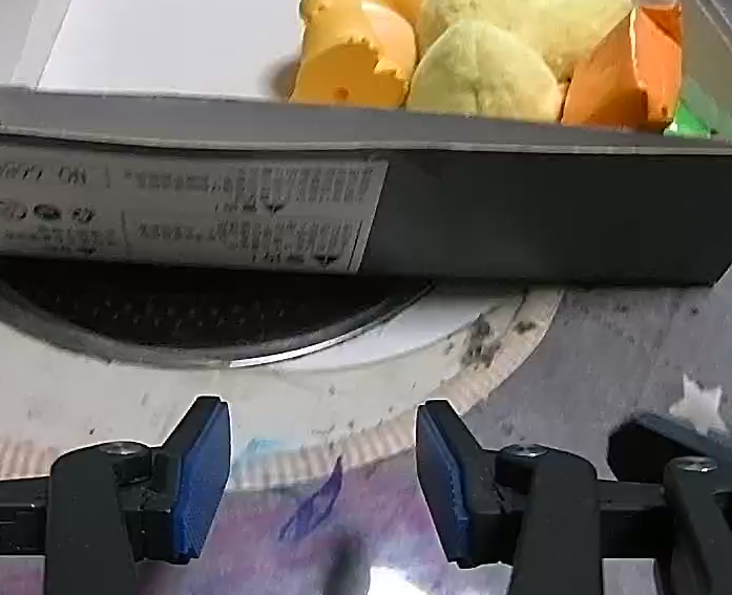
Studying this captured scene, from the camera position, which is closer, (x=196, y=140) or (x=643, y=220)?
(x=196, y=140)

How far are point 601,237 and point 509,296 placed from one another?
1.51 inches

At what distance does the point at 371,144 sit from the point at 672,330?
14.1cm

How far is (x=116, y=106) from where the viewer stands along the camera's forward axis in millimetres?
190

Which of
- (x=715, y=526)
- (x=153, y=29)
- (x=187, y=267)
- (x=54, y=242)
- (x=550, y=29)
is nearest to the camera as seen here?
(x=715, y=526)

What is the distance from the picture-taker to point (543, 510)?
8.9 cm

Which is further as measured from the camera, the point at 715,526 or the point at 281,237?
the point at 281,237

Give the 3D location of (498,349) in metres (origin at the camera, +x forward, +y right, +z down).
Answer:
(0.249, 0.042, 0.017)

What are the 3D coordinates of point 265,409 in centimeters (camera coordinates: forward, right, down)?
(22.3, -2.9, 3.3)

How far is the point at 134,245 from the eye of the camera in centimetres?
22.9

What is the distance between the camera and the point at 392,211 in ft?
0.732

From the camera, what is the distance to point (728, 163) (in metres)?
0.225

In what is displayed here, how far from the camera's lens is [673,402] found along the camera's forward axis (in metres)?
0.248

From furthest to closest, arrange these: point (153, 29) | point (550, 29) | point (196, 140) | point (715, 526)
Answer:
1. point (153, 29)
2. point (550, 29)
3. point (196, 140)
4. point (715, 526)

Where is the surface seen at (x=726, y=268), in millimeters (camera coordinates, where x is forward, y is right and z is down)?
(276, 137, -9)

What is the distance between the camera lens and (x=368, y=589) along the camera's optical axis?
19.3 centimetres

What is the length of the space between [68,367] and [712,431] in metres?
0.207

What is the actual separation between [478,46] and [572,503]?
0.581 ft

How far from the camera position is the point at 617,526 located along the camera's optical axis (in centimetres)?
9.6

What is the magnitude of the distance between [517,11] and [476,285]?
100mm

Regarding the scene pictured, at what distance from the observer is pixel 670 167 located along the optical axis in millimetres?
222

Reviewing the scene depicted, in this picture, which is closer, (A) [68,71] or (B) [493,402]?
(B) [493,402]

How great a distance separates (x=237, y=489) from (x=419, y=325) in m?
0.083
